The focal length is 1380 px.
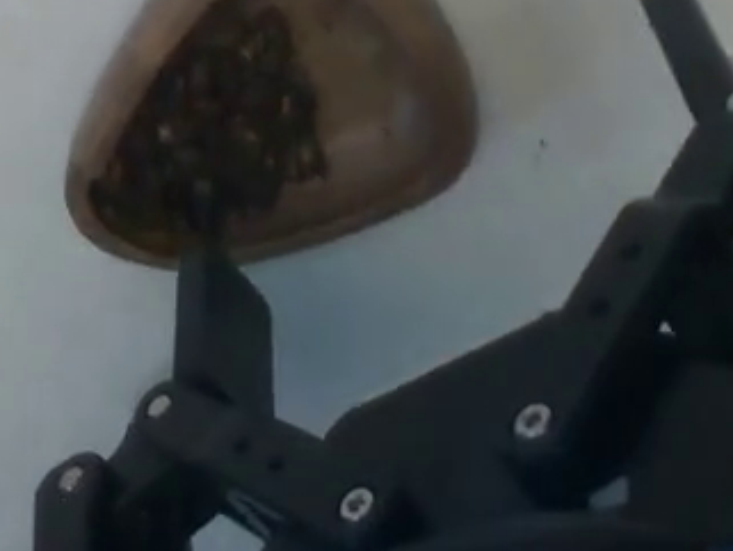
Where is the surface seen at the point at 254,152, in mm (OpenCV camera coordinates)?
(-25, -28, 316)

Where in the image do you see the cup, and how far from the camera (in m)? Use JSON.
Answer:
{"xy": [272, 74], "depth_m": 0.308}

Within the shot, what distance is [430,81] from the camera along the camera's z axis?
293mm

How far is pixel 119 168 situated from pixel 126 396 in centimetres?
8.0

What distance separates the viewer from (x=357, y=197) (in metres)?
0.321

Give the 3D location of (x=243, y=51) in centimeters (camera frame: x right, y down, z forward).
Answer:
(-2.7, -4.9, 30.4)

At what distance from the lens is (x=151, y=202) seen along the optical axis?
0.316m

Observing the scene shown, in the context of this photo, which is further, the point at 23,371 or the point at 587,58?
the point at 23,371

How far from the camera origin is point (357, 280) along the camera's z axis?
0.348 metres

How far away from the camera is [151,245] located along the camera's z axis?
0.320 m

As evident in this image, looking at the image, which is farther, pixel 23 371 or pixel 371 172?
pixel 23 371

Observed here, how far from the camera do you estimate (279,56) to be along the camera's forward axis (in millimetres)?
307

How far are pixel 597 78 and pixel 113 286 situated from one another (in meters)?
0.127

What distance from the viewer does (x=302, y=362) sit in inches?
14.25

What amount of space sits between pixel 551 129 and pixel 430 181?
3.3 cm

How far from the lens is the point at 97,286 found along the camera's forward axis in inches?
13.65

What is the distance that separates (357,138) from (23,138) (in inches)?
3.08
